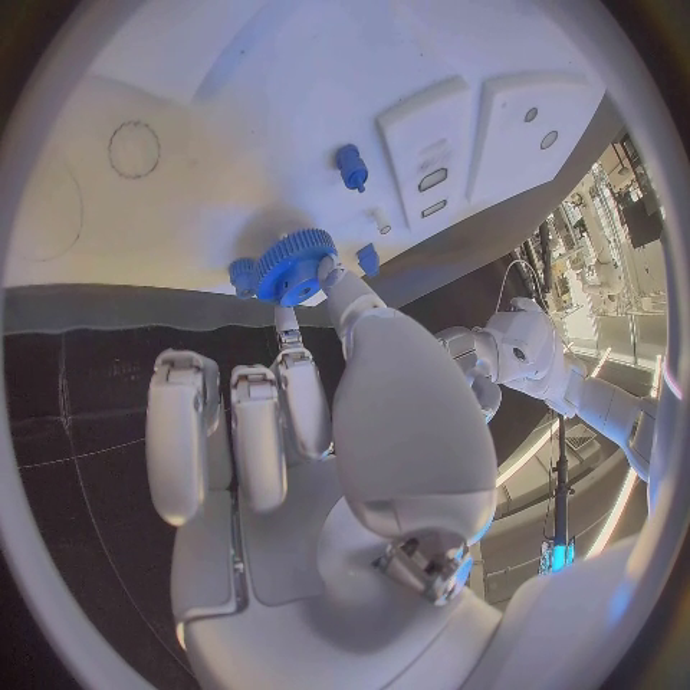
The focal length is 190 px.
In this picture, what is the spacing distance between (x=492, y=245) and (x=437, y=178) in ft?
1.09

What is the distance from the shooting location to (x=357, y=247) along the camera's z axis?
18.9cm

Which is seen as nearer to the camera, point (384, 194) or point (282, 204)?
point (282, 204)

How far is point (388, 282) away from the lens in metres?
0.34

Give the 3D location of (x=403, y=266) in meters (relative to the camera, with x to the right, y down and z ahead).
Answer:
(0.104, -0.100, 0.290)

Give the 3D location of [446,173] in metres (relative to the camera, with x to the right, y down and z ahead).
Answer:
(0.077, -0.098, 0.105)

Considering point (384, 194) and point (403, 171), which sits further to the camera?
point (384, 194)

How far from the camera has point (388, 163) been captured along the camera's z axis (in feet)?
0.32

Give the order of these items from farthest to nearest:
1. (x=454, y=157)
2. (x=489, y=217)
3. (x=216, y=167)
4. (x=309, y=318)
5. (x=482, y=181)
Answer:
(x=309, y=318) > (x=489, y=217) > (x=482, y=181) > (x=454, y=157) > (x=216, y=167)

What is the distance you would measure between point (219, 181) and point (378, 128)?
83 mm

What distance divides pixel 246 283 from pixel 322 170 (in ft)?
0.27

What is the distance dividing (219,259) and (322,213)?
0.08m

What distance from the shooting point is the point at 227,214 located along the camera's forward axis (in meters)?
0.09

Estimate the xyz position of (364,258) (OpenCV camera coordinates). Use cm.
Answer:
(2.7, -7.0, 18.8)

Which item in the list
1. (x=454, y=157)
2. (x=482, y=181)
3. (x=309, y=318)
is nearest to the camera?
(x=454, y=157)

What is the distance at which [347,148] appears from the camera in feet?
0.27

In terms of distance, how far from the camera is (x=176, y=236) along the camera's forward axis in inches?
3.24

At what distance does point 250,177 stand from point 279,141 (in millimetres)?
21

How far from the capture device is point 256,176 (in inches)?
3.10

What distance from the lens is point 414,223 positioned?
16.2cm

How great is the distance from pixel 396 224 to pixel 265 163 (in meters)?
0.13

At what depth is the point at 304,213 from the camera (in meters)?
0.12

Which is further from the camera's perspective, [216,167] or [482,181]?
[482,181]
